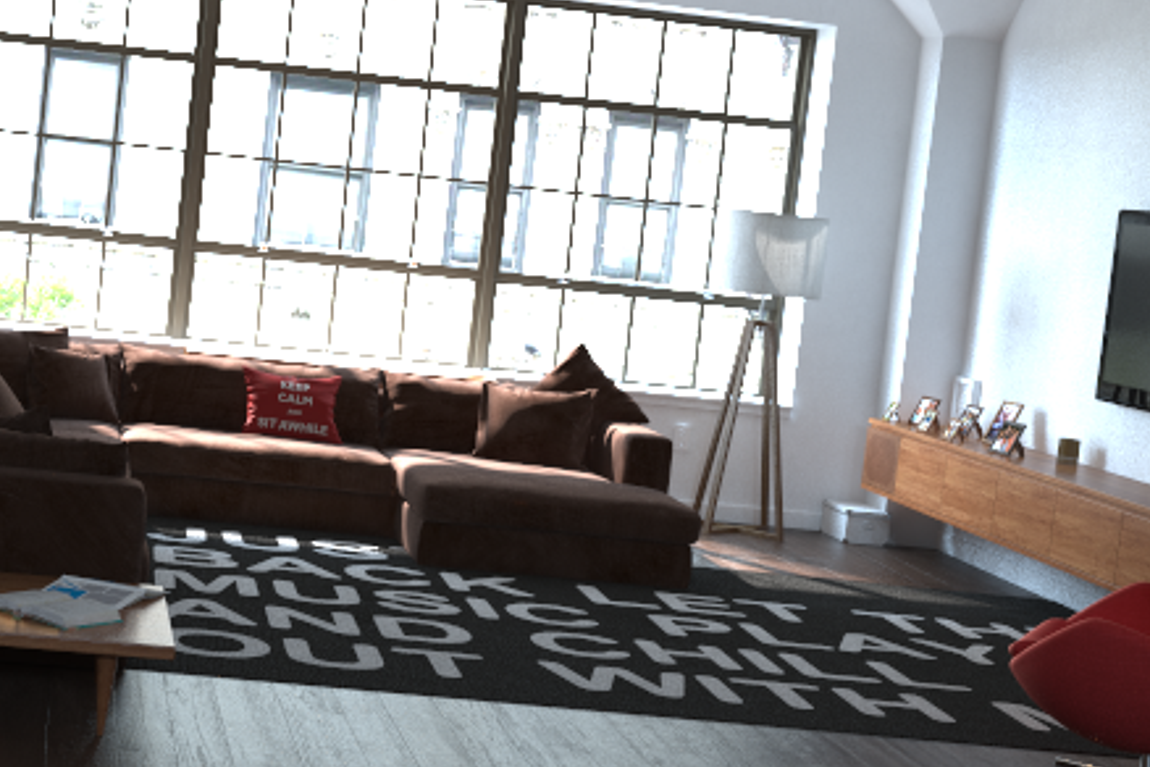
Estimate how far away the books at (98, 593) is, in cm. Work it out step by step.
Edge pixels: (50, 584), (161, 597)
Physical size ≈ 31.3 cm
Apparent size = √((161 - 50)² + (597 - 584)²) = 112 px
Focal length ≈ 2330 px
Depth = focal length × physical size / apparent size = 2330 × 31.3 / 112 = 651.2 cm
